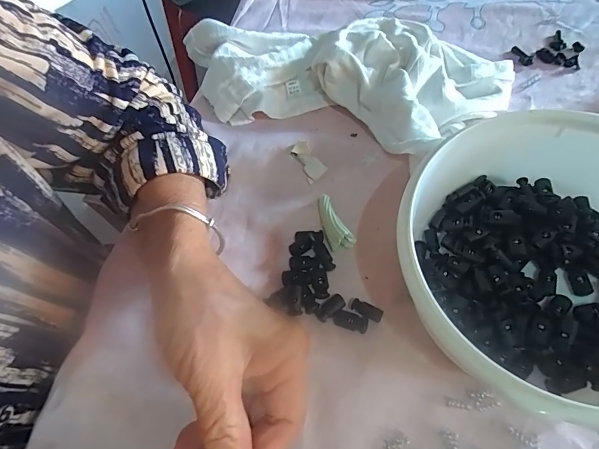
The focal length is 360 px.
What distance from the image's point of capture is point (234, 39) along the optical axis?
367 millimetres

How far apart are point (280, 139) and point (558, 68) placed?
278 millimetres

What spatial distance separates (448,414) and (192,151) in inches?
9.18

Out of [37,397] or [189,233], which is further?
[37,397]

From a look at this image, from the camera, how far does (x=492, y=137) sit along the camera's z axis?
0.219 meters

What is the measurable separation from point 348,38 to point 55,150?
0.250m

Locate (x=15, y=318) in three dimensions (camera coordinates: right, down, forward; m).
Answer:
(-0.166, 0.056, 0.233)

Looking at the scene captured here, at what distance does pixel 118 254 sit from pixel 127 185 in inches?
2.19

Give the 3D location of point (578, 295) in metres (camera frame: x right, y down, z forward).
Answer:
(0.181, 0.046, 0.219)

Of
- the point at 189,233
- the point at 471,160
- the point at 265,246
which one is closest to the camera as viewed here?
the point at 189,233

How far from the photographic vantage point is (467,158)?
0.759 feet

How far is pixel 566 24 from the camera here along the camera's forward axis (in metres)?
0.354

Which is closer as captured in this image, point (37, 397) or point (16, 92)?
point (16, 92)

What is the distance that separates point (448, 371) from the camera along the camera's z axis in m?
0.212

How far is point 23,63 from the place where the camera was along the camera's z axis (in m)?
0.211

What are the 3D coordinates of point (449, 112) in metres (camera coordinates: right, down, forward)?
(0.121, -0.090, 0.282)

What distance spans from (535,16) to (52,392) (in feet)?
1.765

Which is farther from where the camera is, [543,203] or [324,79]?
[324,79]

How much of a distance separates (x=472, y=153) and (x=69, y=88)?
257 millimetres

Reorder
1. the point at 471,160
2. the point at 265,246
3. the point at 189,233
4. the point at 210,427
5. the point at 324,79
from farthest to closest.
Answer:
the point at 324,79 > the point at 265,246 > the point at 471,160 > the point at 189,233 > the point at 210,427

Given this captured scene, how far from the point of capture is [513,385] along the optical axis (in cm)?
14.5

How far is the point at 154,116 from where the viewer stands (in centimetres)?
27.8

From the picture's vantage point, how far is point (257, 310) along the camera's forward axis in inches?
7.63
